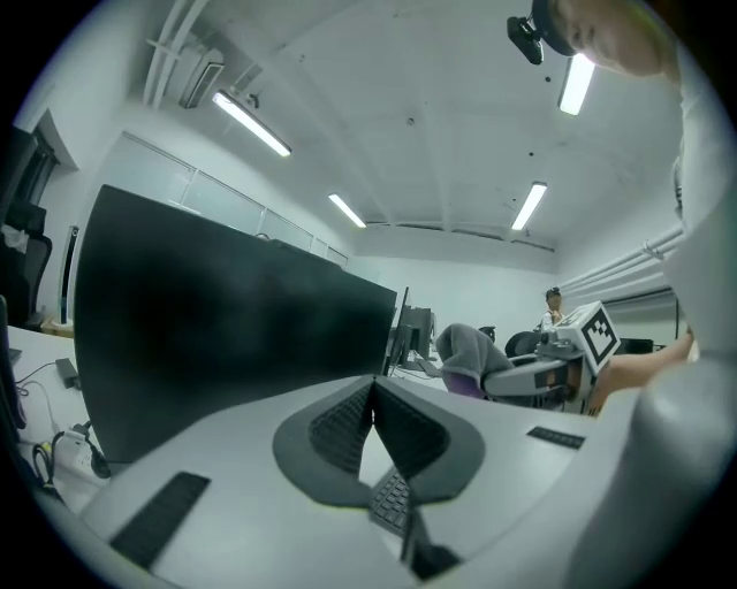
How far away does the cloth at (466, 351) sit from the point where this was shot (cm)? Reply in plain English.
From where the picture was taken, the cloth at (466, 351) is about 17.5 cm away.

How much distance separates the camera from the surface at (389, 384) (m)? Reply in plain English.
Seen from the camera, the surface at (389, 384) lies at a depth of 0.099 m.

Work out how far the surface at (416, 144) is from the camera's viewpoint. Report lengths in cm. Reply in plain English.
Measured from the camera, the surface at (416, 144) is 204.8 cm away.

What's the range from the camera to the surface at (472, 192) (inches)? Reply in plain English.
The surface at (472, 192) lies at roughly 102.9 in from the camera.

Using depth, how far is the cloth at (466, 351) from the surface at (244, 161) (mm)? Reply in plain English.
Going straight from the cloth at (466, 351) to the surface at (244, 161) covers 3365 mm.

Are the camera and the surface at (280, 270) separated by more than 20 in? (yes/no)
no

